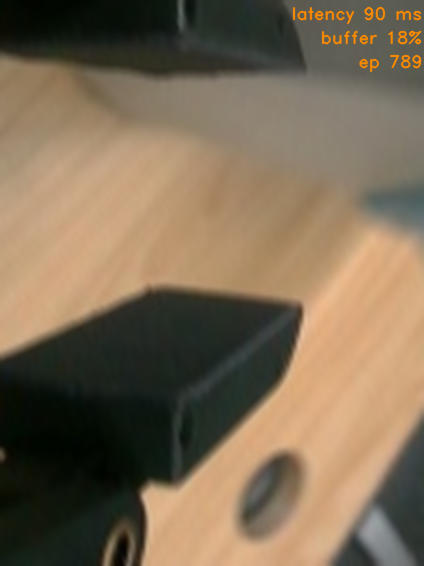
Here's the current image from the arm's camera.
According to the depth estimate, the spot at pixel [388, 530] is 1694 mm from the camera.
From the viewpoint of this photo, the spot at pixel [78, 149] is 296 mm away.
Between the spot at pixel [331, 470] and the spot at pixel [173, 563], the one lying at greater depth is the spot at pixel [331, 470].
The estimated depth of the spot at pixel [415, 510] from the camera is 1756 mm.
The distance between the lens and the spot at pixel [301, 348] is 416 mm.
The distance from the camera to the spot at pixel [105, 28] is 71 mm.
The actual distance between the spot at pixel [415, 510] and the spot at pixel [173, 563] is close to 1478 mm.
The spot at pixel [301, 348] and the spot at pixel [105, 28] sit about 356 mm from each other.
